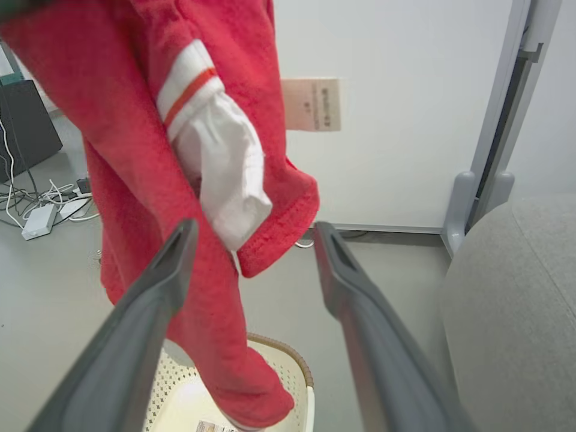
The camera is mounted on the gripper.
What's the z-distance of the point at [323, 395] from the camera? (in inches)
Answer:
Roughly 21.5 inches
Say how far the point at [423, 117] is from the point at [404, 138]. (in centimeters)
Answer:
Roughly 5.7 centimeters
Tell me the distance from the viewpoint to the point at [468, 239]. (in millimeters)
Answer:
Roughly 488 millimeters
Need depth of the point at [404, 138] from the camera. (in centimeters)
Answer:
Roughly 68.4 centimeters
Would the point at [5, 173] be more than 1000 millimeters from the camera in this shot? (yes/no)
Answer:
Yes
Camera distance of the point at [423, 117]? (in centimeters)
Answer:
Roughly 65.3 centimeters
